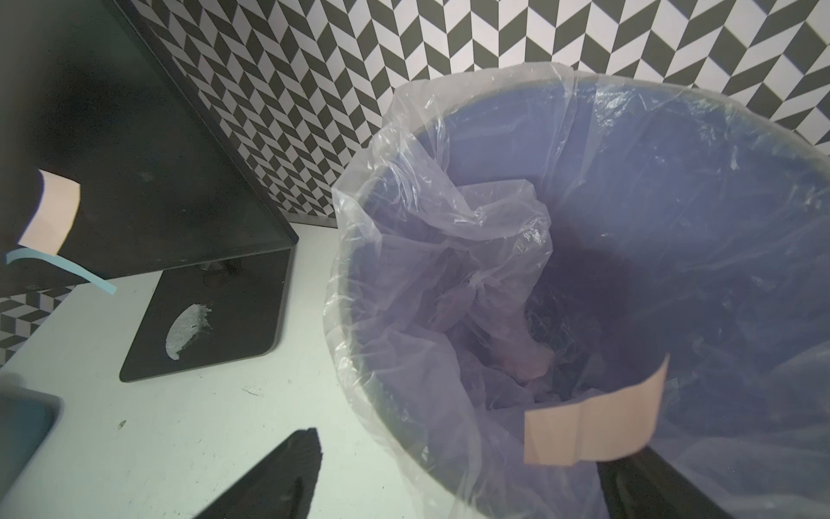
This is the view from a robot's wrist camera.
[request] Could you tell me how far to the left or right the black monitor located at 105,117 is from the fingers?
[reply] 204 millimetres to the left.
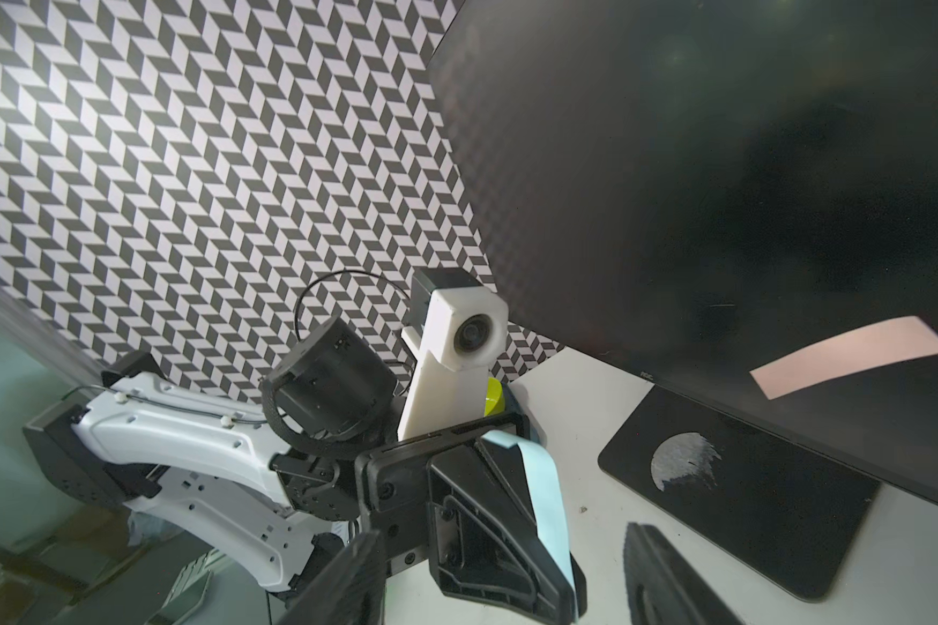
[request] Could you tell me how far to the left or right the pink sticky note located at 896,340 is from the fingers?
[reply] 188 millimetres to the right.
